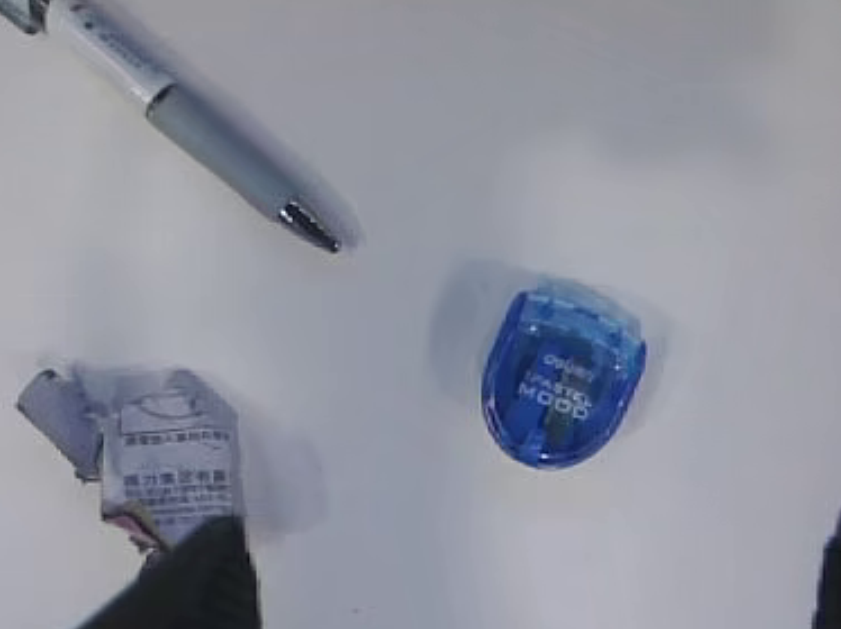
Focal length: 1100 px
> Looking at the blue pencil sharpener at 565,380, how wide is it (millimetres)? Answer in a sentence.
Side to side, the width of the blue pencil sharpener at 565,380 is about 36 mm.
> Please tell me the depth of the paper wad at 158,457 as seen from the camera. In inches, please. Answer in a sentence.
The camera sees the paper wad at 158,457 at a depth of 10.4 in.
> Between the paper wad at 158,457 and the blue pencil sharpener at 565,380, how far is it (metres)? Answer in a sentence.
Taking depth into account, the blue pencil sharpener at 565,380 and the paper wad at 158,457 are 0.099 m apart.
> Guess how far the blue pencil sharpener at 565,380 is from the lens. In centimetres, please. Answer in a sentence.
The depth of the blue pencil sharpener at 565,380 is 26.7 cm.
